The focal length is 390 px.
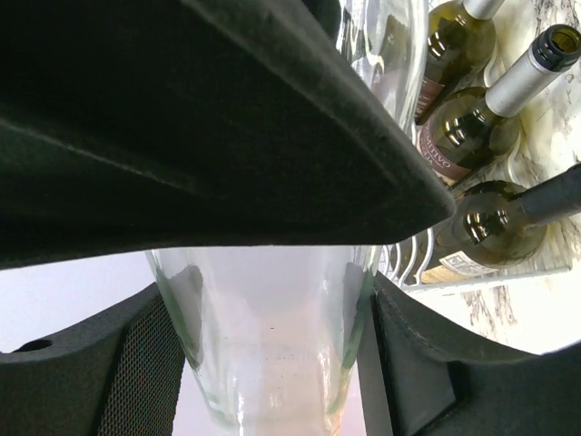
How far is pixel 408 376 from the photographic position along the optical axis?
77 mm

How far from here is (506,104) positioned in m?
0.296

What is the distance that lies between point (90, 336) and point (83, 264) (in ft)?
2.067

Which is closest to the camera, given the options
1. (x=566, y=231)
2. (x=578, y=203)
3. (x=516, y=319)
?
(x=578, y=203)

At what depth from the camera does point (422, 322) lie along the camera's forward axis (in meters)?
0.088

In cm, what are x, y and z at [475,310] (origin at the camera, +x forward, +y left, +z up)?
(45.7, -21.7, -10.8)

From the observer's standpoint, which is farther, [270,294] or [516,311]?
[516,311]

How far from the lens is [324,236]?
0.061m

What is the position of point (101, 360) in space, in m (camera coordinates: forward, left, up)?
(0.067, 0.033, -0.025)

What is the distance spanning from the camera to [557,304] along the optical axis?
326mm

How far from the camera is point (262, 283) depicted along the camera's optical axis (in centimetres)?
7.8

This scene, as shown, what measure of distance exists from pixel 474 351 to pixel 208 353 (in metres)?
0.063

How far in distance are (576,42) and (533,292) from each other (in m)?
0.214

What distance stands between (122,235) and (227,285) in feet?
0.091

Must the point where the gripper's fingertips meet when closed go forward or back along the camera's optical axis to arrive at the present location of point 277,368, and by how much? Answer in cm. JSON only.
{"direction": "back", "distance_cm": 4.9}

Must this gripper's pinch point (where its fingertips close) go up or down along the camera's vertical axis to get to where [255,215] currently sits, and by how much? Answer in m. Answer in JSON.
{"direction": "up", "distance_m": 0.021}

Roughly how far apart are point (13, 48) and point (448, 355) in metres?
0.071

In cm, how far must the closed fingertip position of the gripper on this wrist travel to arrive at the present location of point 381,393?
6.4

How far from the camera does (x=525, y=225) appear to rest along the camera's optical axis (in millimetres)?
288

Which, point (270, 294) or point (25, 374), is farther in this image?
point (270, 294)

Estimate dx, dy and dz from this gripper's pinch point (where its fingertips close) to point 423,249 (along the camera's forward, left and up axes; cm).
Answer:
(25.0, -14.2, -1.1)

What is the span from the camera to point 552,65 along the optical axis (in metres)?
0.249

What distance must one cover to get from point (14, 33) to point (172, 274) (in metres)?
0.054

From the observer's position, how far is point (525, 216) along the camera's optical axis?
0.281m

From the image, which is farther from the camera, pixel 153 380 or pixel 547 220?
pixel 547 220

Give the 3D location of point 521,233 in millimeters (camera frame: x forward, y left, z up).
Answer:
(295, -175, -12)

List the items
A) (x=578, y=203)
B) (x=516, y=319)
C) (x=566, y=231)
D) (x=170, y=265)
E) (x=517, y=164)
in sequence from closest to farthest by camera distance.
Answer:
(x=170, y=265)
(x=578, y=203)
(x=566, y=231)
(x=517, y=164)
(x=516, y=319)
